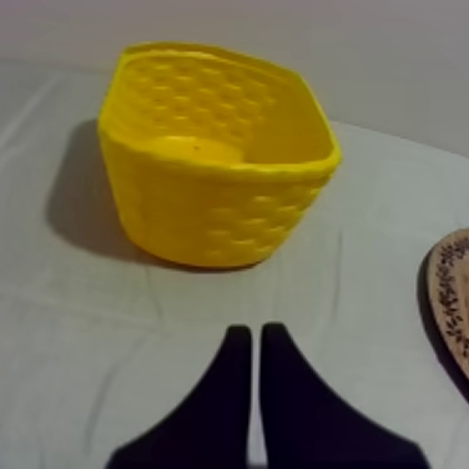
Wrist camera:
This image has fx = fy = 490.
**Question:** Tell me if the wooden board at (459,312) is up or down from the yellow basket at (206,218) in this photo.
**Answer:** down

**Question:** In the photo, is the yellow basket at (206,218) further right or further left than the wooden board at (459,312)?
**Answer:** left

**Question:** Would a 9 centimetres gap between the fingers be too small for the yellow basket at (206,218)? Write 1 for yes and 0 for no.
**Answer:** 1

